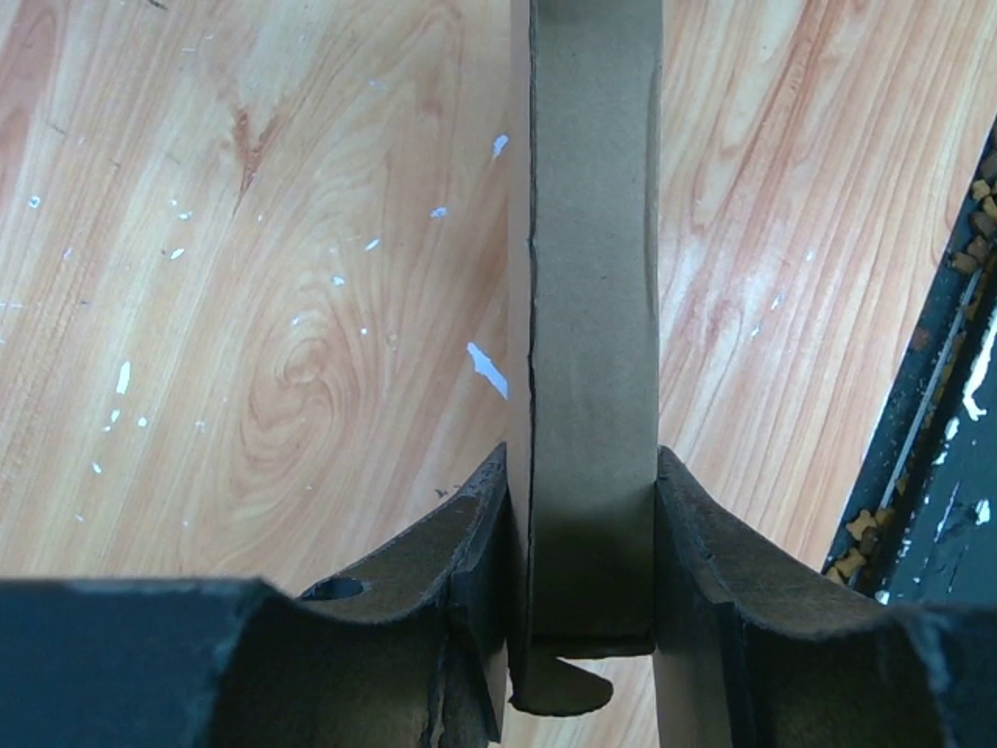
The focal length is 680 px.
Question: How far are the fingers' ends from the cardboard at (586, 58) in m?
Answer: 0.080 meters away.

